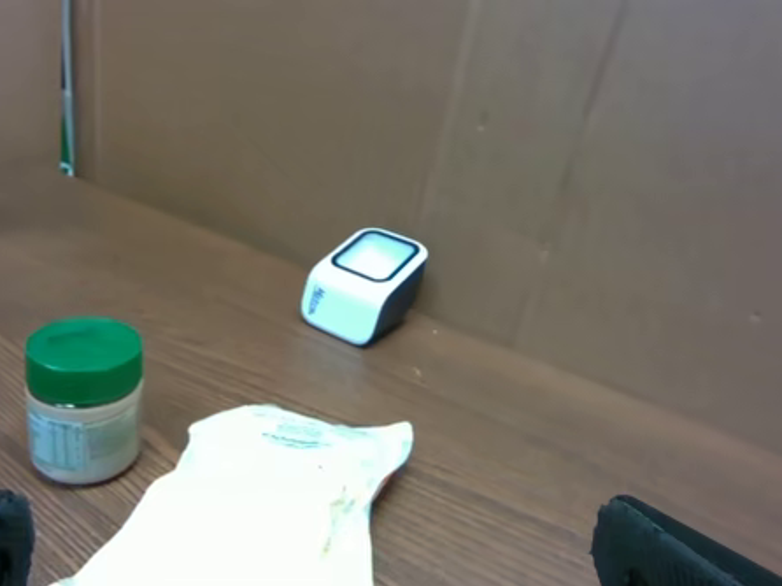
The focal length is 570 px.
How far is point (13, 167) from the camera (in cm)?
99.0
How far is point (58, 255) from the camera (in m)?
0.665
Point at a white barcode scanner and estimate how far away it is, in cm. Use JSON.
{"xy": [363, 281], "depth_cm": 57.0}
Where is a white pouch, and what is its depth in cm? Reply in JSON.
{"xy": [235, 553], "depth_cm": 28.9}
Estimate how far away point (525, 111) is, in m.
0.568
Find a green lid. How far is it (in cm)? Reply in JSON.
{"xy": [83, 350], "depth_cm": 32.9}
